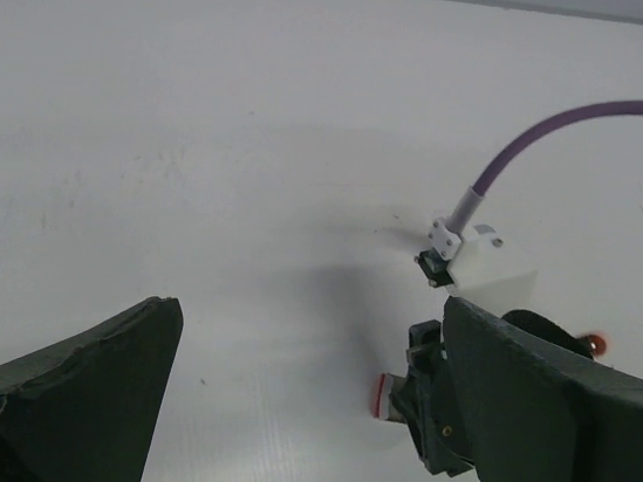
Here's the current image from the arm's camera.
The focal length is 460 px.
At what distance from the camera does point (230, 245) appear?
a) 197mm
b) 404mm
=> b
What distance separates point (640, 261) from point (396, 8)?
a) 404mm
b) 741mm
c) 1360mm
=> a
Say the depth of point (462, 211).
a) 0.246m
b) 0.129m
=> a
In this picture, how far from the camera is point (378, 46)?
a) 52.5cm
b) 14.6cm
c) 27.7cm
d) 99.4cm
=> a
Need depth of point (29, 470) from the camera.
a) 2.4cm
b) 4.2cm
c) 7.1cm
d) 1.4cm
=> c
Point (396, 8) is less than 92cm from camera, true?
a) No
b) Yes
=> b
